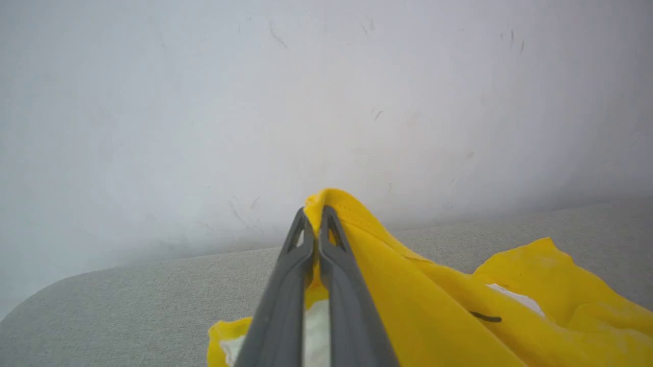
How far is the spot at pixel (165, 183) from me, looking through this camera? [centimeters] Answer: Close to 38.8 centimeters.
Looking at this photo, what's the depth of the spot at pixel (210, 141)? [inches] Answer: The spot at pixel (210, 141) sits about 13.7 inches away.
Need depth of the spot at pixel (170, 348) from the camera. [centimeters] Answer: It's 21.9 centimeters away.
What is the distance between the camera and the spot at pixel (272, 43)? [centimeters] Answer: Approximately 27.8 centimeters.
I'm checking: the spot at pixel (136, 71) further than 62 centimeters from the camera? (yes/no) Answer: no
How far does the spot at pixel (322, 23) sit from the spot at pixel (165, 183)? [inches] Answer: 12.7 inches
